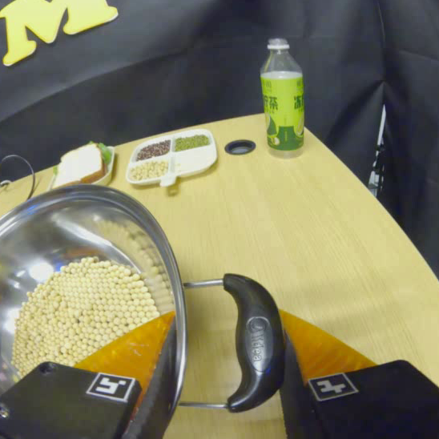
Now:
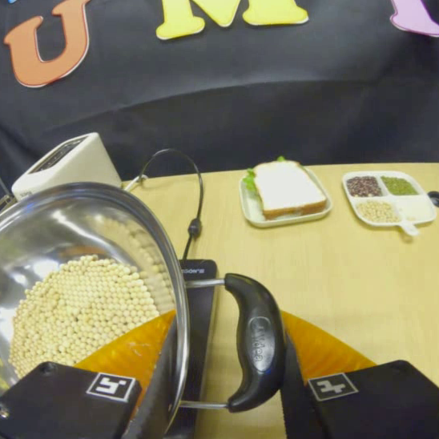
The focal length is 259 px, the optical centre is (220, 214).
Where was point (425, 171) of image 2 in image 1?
[244, 123]
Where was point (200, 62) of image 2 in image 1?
[35, 77]
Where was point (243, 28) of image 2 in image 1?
[66, 39]
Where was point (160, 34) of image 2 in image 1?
[6, 61]
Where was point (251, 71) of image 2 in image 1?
[72, 74]
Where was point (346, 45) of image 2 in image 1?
[153, 25]
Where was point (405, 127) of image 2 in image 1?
[235, 87]
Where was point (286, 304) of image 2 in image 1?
hidden
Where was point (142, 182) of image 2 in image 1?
[6, 186]
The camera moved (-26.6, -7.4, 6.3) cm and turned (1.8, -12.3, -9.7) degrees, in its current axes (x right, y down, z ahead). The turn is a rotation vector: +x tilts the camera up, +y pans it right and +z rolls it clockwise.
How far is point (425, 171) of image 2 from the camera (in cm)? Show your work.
In image 1: (244, 123)
Lens distortion: too large to triangulate
Estimated depth ≈ 43.9 cm
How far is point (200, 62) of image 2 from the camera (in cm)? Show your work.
In image 1: (35, 77)
Lens distortion: too large to triangulate
Estimated depth ≈ 50.4 cm
